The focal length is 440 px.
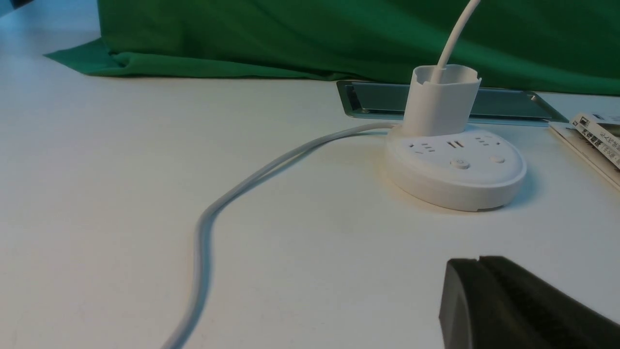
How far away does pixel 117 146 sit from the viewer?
16.92 inches

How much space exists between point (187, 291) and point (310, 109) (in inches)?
11.91

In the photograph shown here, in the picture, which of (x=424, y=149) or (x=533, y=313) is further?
(x=424, y=149)

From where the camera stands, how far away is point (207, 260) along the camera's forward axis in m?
0.315

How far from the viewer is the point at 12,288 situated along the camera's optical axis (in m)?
0.281

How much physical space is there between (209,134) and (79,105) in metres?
0.156

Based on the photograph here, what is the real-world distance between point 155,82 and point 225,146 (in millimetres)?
181

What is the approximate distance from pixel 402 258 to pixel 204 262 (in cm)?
14.8

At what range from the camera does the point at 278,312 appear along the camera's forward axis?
0.283m

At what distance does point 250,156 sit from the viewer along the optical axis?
43.6 cm

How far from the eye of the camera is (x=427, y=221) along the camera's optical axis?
37.4 centimetres

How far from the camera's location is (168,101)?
0.518 meters

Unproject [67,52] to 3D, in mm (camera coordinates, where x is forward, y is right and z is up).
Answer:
(603, -336, 175)

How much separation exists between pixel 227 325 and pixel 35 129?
1.035 ft

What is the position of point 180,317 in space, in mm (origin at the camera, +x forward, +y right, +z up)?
(274, -82, -86)

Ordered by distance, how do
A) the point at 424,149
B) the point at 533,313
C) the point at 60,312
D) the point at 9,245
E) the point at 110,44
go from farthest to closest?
the point at 110,44
the point at 424,149
the point at 9,245
the point at 60,312
the point at 533,313

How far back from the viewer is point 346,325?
28.0 cm

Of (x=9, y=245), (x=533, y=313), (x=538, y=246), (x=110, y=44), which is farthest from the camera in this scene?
(x=110, y=44)

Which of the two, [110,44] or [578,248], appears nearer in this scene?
[578,248]

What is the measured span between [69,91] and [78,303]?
33.1 centimetres

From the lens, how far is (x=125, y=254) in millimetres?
313

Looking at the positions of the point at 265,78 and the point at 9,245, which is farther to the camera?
the point at 265,78

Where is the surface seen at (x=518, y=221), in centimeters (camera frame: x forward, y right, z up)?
(38.5, 18.1, -3.7)
